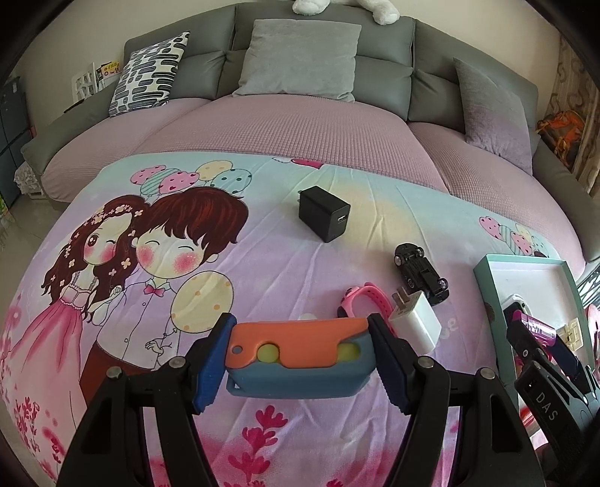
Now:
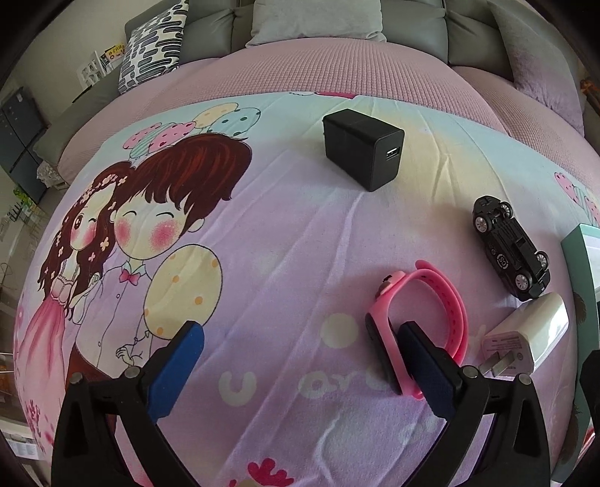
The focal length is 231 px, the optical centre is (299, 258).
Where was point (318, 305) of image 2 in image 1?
[295, 308]
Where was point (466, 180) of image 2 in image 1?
[393, 233]
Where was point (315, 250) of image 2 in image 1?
[293, 277]
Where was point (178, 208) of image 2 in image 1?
[196, 244]
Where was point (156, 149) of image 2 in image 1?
[166, 191]
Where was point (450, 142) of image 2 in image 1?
[387, 205]
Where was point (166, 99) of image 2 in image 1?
[162, 139]
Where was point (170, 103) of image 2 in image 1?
[167, 145]
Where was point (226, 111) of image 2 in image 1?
[223, 169]
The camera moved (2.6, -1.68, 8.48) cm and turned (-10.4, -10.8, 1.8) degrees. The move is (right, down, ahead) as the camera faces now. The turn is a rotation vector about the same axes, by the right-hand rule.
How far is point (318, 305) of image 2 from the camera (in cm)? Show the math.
In image 1: (295, 308)
Lens distortion: small
Without the rotation = (295, 308) rotated by (10.4, 10.8, -1.8) degrees = (340, 265)
Disparity in y = 265 - 305 = -40 px
Pixels from centre = 265 - 258 = 7 px
Depth = (focal length · move down - pixels from centre · move ahead) / disparity = (231 · (-1.68) - 7 · 8.48) / (-40) = (-388.08 - 59.36) / (-40) = -447.44 / (-40) = 11.2 cm
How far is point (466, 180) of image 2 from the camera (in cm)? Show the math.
In image 1: (393, 233)
Lens distortion: too large to triangulate
Depth by eye ≈ 14.1 cm
